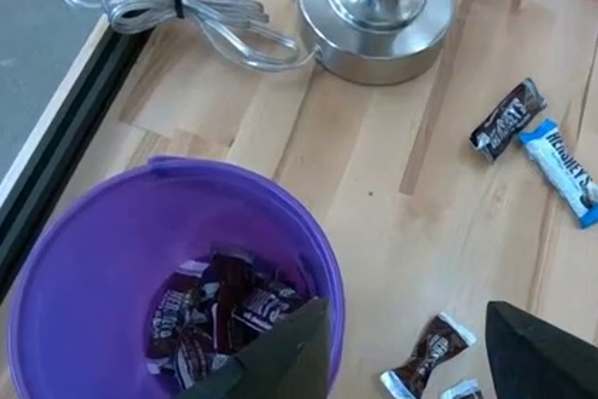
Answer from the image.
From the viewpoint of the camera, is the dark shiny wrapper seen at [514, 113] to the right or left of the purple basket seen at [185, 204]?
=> Right
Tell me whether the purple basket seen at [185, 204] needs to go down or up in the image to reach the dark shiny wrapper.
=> Up
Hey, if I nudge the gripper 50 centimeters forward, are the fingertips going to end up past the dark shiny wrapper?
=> Yes
